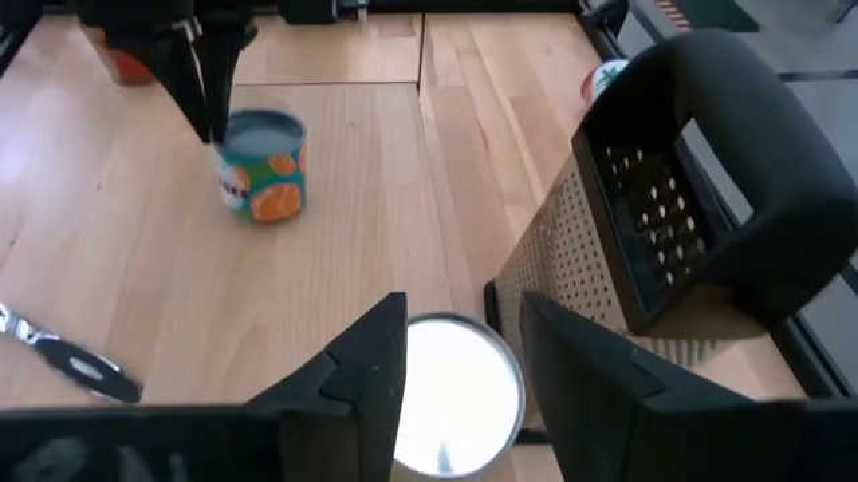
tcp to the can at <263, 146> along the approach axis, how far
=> The can at <263, 146> is 20.5 cm ahead.
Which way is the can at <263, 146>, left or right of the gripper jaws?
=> From what I can see, left.
